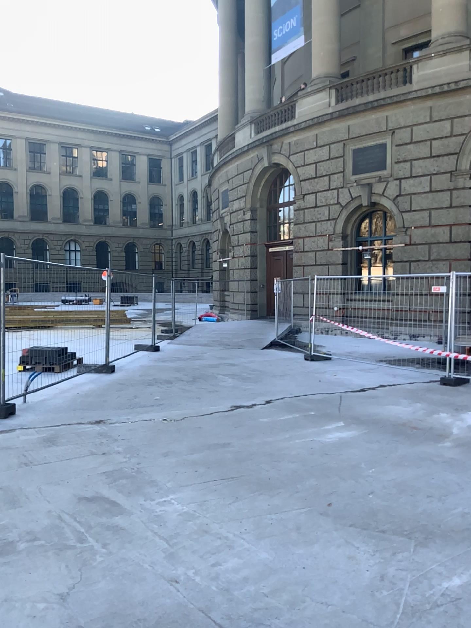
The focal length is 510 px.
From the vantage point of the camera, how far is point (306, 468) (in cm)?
449

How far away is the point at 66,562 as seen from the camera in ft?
9.51

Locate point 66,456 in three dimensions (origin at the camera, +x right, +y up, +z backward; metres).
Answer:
(-1.53, -1.35, -4.66)

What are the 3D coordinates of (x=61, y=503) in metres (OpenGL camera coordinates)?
(-1.24, -1.40, -3.68)

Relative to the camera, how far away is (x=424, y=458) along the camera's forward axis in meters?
4.72

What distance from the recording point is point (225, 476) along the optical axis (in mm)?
4285

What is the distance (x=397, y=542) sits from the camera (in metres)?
3.20

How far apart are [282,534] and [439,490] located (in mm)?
1480

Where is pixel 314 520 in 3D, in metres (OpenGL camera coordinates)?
(0.54, -1.44, -3.48)

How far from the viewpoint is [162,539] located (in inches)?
125

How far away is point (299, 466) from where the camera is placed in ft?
14.9

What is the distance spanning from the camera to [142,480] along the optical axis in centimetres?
414

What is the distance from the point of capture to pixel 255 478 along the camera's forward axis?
13.9 feet

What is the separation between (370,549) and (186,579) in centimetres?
113
